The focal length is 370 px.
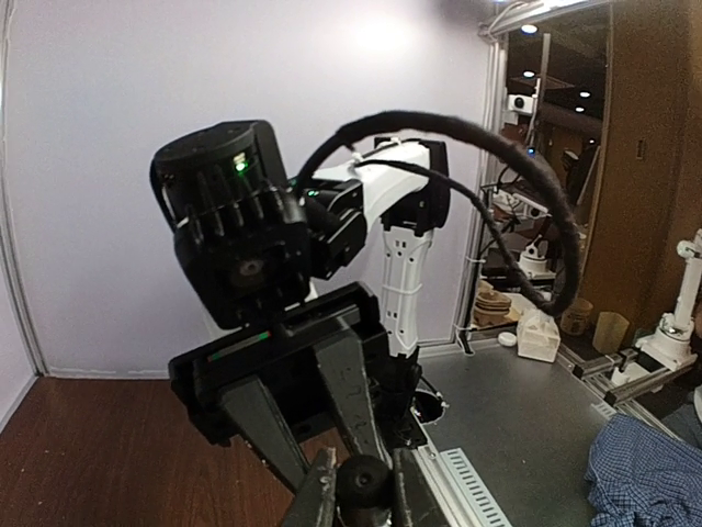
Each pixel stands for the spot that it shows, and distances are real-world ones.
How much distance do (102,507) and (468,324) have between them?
32.38 inches

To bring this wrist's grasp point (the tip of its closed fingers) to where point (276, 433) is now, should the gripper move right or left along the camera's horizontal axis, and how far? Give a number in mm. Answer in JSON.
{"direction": "left", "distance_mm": 31}

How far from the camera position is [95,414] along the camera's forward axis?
20.78 inches

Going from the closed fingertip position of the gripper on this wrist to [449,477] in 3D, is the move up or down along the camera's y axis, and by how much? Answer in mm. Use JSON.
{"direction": "down", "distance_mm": 253}

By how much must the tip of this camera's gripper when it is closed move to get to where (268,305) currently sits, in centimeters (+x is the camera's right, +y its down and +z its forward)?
(-3.2, -4.3, 2.6)

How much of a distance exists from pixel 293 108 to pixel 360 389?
597mm

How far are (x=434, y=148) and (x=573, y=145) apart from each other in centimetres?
376.4

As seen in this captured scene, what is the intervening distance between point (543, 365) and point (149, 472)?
32.73 inches

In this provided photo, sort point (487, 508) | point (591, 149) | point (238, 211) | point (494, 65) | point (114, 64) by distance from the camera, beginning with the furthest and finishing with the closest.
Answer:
point (591, 149), point (494, 65), point (114, 64), point (487, 508), point (238, 211)

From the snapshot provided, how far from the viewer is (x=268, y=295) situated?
11.4 cm

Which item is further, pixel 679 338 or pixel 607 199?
pixel 607 199

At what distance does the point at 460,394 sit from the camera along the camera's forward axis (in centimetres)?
68.7

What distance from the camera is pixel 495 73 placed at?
0.65 m

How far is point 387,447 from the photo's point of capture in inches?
21.47

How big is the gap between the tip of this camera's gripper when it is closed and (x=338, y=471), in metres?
0.02

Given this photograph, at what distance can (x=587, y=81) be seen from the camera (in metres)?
3.00

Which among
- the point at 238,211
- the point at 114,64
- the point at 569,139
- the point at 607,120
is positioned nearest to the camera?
the point at 238,211

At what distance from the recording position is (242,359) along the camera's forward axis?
14.0 centimetres

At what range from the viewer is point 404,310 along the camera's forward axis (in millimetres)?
519

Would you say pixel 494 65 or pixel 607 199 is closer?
pixel 494 65

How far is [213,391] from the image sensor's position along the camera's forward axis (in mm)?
131

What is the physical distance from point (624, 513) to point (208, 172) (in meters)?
0.56

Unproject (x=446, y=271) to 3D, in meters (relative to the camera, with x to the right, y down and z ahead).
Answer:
(0.194, -0.007, 0.816)

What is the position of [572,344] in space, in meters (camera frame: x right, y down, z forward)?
(1.556, 0.510, 2.389)

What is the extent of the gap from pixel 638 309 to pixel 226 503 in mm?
2745

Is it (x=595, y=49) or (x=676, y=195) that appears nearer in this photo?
(x=676, y=195)

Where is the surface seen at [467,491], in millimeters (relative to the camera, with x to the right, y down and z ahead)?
(157, 317, 463)
